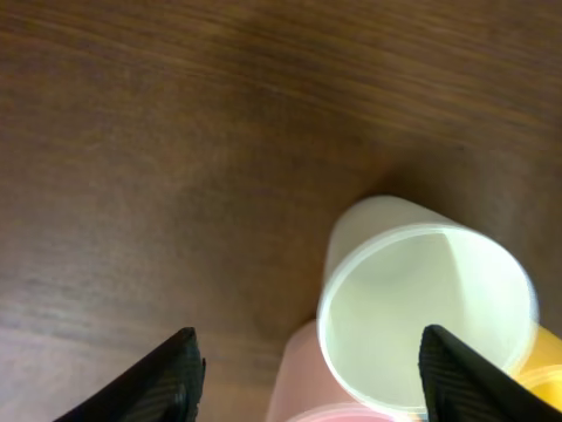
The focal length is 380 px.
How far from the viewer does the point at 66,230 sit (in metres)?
0.222

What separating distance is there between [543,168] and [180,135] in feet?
0.644

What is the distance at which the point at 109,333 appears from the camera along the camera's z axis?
0.238 meters

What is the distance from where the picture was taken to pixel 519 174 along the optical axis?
196 millimetres

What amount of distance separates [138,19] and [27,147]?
90mm

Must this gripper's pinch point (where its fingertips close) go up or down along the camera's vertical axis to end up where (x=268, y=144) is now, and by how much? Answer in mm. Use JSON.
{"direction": "up", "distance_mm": 69}

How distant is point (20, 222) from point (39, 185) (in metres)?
0.025

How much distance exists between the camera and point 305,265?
21.8 cm

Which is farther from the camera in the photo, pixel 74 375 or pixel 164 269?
pixel 74 375

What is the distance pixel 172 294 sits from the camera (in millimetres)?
229

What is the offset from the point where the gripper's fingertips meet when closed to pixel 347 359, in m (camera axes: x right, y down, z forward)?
(0.018, 0.023, 0.049)

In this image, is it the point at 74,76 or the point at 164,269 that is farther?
the point at 164,269

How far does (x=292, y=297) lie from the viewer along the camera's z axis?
0.224 metres

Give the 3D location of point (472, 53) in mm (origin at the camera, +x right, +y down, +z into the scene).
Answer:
(96, -79, 182)

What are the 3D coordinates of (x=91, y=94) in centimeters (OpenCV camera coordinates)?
(-9.5, -5.9, 20.1)

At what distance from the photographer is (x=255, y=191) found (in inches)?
8.23

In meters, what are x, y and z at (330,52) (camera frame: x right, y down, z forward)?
(0.025, -0.079, 0.187)

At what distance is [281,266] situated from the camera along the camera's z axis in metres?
0.220

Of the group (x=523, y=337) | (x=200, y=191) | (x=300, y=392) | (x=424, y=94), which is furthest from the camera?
(x=200, y=191)

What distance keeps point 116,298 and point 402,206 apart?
172 millimetres

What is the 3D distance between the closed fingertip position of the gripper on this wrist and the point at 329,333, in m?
0.050

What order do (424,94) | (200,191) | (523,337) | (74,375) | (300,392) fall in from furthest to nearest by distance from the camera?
1. (74,375)
2. (200,191)
3. (424,94)
4. (300,392)
5. (523,337)

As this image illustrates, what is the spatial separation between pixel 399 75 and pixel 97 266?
197 millimetres

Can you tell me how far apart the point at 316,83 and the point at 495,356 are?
0.146 m

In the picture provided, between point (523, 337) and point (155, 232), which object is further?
point (155, 232)

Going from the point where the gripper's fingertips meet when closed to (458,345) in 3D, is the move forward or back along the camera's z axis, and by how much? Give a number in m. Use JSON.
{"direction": "back", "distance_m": 0.018}

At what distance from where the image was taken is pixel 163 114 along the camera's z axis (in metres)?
0.202
